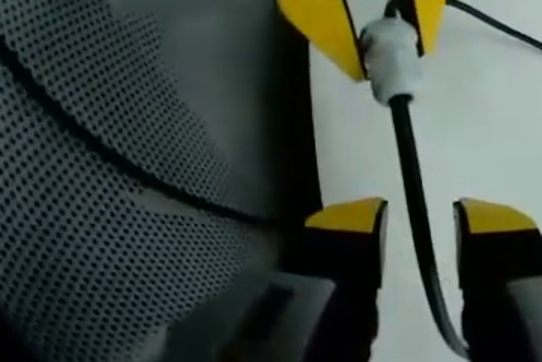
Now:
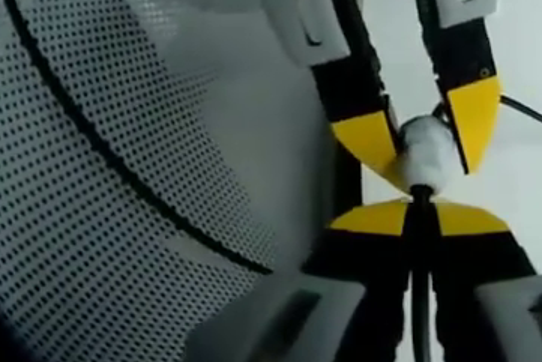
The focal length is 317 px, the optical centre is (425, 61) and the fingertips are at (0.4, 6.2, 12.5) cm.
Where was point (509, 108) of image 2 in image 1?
[466, 14]
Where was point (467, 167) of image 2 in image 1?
[422, 46]
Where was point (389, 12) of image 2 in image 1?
out of view
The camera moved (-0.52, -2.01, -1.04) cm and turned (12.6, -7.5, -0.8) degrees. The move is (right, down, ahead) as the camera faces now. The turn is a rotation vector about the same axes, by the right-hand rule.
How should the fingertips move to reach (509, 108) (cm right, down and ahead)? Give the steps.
In image 1: (466, 14)
Lens distortion: too large to triangulate
Depth by eye ≈ 29.1 cm
Right of the camera ≈ 8.0 cm
Down from the camera ≈ 4.5 cm
Offset = (right, down, depth) - fingertips = (8.0, 4.5, 29.1) - (0.4, 6.2, 12.5) = (7.6, -1.7, 16.6) cm
Between the fingers? no
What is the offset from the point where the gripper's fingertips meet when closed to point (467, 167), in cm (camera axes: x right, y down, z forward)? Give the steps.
In image 1: (422, 46)
Lens distortion: too large to triangulate
Depth by eye ≈ 13.1 cm
Right of the camera ≈ 1.8 cm
Down from the camera ≈ 4.6 cm
Offset = (right, down, depth) - fingertips = (1.8, 4.6, 13.1) - (0.4, 6.2, 12.5) = (1.4, -1.6, 0.6) cm
Between the fingers? maybe
